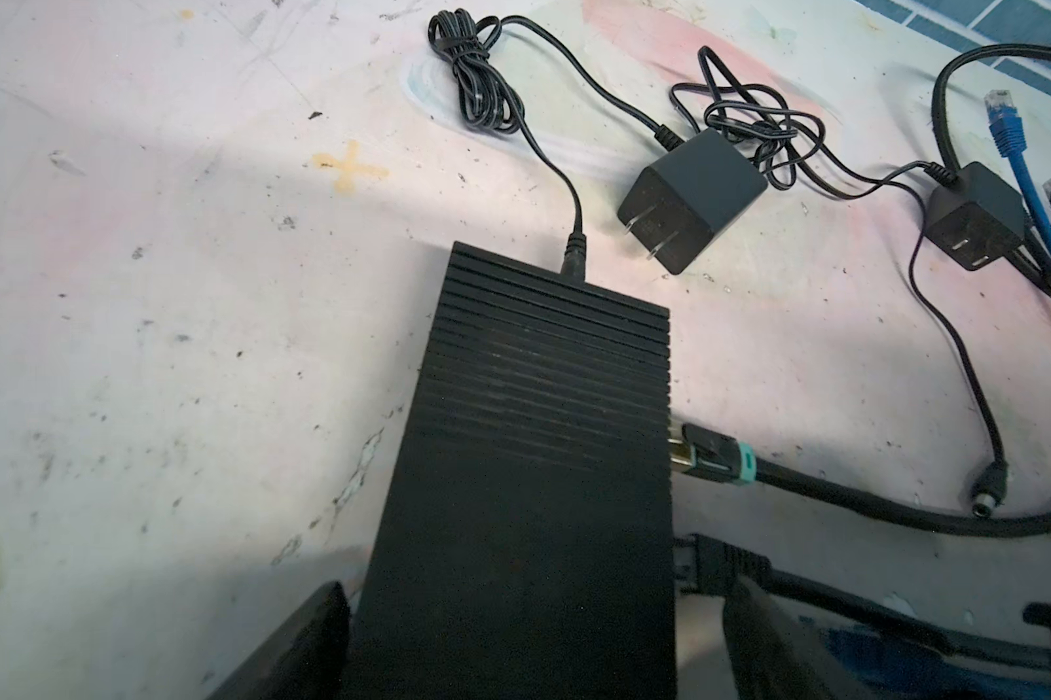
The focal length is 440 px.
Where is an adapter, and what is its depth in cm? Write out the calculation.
Pixel: (702, 184)
Edge pixels: (641, 241), (735, 149)
Span in pixels = √((735 - 641)² + (241 - 149)²) = 132 px
Actual span ≈ 5.2 cm
Distance = focal length · actual span / span in pixels = 440 · 5.2 / 132 = 17.3 cm
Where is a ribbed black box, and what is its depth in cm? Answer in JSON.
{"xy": [518, 600], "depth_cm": 8.5}
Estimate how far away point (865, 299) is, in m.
0.21
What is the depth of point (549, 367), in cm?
10.9
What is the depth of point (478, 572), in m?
0.09
